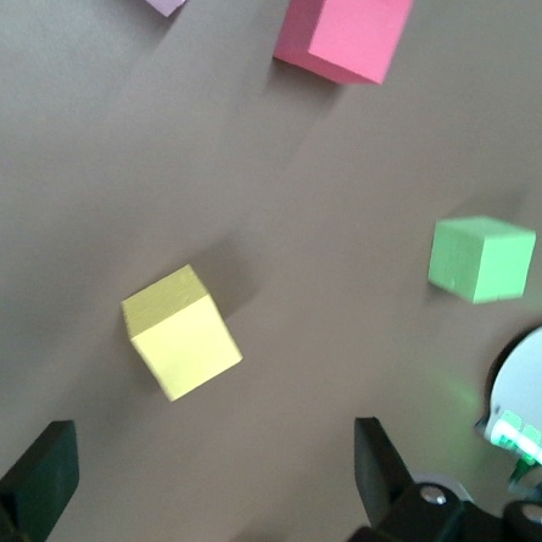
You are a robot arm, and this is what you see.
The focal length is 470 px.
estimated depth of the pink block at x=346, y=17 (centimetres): 29.5
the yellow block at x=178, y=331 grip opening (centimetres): 6.0
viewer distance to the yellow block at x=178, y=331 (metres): 0.324
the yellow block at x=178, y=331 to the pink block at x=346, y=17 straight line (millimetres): 232
